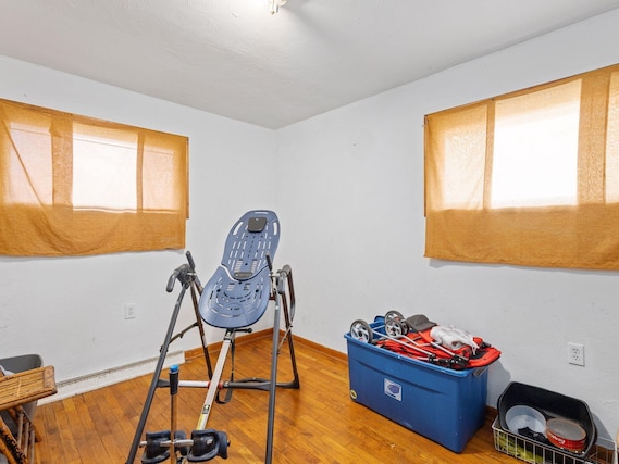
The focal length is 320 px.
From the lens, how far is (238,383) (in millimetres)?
2030

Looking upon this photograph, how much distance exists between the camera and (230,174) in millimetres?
3381

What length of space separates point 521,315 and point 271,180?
9.02 ft

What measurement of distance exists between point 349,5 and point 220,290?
1851mm

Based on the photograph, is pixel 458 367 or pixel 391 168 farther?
pixel 391 168

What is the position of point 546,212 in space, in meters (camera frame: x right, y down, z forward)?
(1.38, -0.11, 1.84)

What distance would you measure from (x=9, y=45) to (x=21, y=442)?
7.58 feet

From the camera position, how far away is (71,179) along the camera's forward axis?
243 cm

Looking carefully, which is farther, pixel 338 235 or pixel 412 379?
pixel 338 235

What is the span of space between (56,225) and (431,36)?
2818 millimetres

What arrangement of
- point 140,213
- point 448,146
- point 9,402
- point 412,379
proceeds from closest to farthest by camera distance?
point 9,402, point 412,379, point 448,146, point 140,213

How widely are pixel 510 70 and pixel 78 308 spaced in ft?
11.3

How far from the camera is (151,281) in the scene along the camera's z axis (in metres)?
2.87

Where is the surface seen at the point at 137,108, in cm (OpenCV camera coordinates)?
(-146, -105, 276)

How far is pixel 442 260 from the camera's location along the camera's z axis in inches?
91.4

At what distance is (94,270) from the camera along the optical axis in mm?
2557

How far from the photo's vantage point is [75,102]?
2.46 meters

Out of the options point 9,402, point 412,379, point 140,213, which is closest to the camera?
point 9,402

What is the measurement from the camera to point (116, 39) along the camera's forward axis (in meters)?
1.96

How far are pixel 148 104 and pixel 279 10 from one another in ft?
5.58

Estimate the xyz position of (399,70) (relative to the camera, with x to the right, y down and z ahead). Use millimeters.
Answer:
(651, -1166, 2296)

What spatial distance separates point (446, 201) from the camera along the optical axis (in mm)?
2264

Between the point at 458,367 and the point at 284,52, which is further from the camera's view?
the point at 284,52
